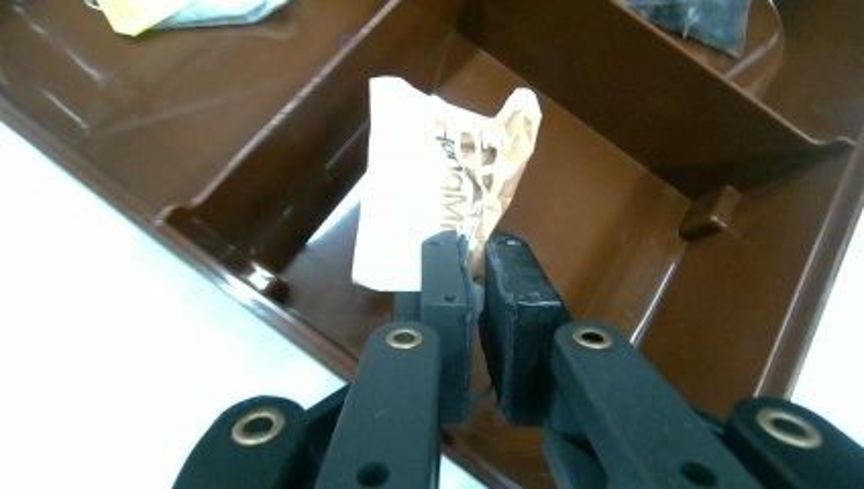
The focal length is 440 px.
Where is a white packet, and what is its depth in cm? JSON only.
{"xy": [449, 153], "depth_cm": 10.6}
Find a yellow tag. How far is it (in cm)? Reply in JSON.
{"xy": [135, 23], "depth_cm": 14.8}
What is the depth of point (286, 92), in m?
0.156
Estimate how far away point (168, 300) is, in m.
0.136
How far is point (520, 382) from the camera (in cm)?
7.7
